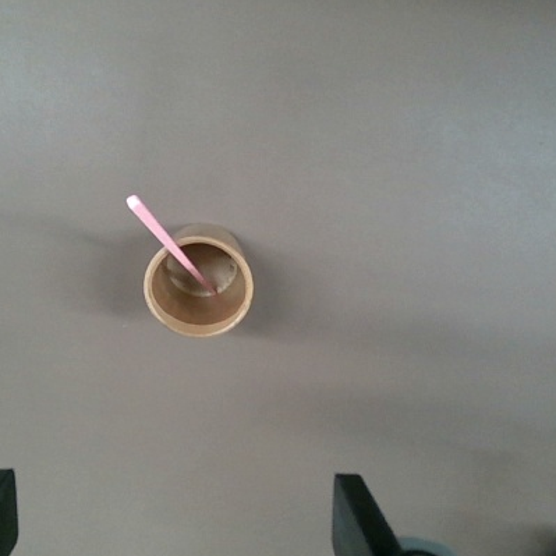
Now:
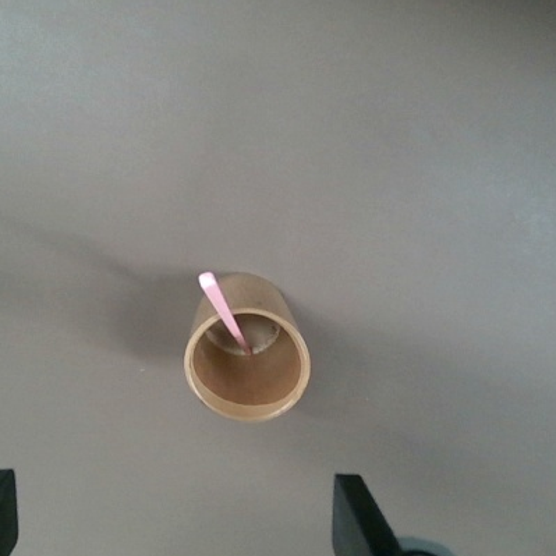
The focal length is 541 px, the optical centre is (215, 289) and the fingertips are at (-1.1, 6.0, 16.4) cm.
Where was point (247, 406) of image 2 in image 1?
[207, 325]
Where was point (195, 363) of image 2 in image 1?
[155, 294]
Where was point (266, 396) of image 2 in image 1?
[224, 314]
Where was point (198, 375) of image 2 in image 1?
[160, 304]
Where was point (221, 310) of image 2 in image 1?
[160, 236]
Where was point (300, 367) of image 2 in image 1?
[245, 281]
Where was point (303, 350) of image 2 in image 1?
[244, 266]
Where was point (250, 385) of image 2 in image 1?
[212, 312]
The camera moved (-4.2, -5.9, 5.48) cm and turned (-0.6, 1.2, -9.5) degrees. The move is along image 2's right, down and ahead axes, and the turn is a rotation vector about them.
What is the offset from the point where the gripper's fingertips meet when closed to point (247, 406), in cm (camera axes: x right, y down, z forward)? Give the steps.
Match in image 1: (207, 325)
Lens distortion: small
Without the rotation = (207, 325) rotated by (0.6, -1.2, 9.5) degrees = (190, 317)
Parallax in y = 317 − 406 = -89 px
Pixels from centre = 317 − 289 = 28 px
Depth = (focal length × move down − pixels from centre × move ahead) / parallax = (541 × (-5.9) − 28 × 5.48) / (-89) = (-3191.9 − 153.44) / (-89) = -3345.34 / (-89) = 37.6 cm
Right of the camera = (x − centre x) × depth / focal length = (247 − 215) × 37.6 / 541 = 2.2 cm
Down from the camera = (y − centre y) × depth / focal length = (406 − 289) × 37.6 / 541 = 8.1 cm
From the fingertips = (right, down, depth) − fingertips = (2.2, 8.1, 37.6) − (-1.1, 6.0, 16.4) = (3.3, 2.1, 21.2) cm
If I closed now, would that point be between the fingertips? no
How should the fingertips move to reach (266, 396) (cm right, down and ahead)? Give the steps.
Match in image 1: (224, 314)
Lens distortion: small
Without the rotation = (224, 314) rotated by (0.6, -1.2, 9.5) degrees = (209, 309)
Parallax in y = 309 − 396 = -87 px
Pixels from centre = 309 − 289 = 20 px
Depth = (focal length × move down − pixels from centre × move ahead) / parallax = (541 × (-5.9) − 20 × 5.48) / (-87) = (-3191.9 − 109.6) / (-87) = -3301.5 / (-87) = 37.9 cm
Right of the camera = (x − centre x) × depth / focal length = (266 − 215) × 37.9 / 541 = 3.6 cm
Down from the camera = (y − centre y) × depth / focal length = (396 − 289) × 37.9 / 541 = 7.5 cm
From the fingertips = (right, down, depth) − fingertips = (3.6, 7.5, 37.9) − (-1.1, 6.0, 16.4) = (4.7, 1.5, 21.5) cm
If I closed now, would that point be between the fingertips? no
